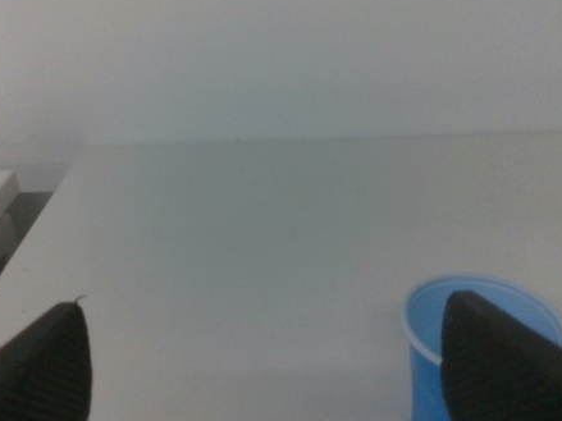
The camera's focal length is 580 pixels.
left or right of the jaws: the cup -> Right
How much approach distance remains between the fingertips and the cup? -> 146 mm
